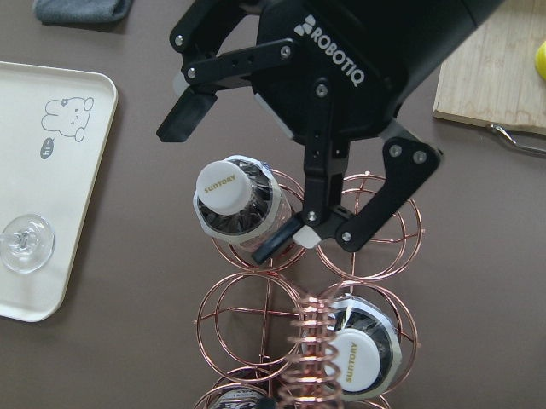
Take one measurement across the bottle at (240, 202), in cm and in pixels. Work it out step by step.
Physical span ≈ 6.3 cm
Edge pixels: (201, 224), (276, 182)
Span in the image = √((276 - 201)² + (224 - 182)²) = 86 px
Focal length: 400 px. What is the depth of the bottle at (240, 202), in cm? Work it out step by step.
Distance from the camera = focal length × physical span / span in the image = 400 × 6.3 / 86 = 29.3 cm
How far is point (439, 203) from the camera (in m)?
0.435
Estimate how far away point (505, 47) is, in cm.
44.9
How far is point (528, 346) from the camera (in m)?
0.399
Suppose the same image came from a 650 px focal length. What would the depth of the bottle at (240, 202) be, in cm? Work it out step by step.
Distance from the camera = focal length × physical span / span in the image = 650 × 6.3 / 86 = 47.6 cm
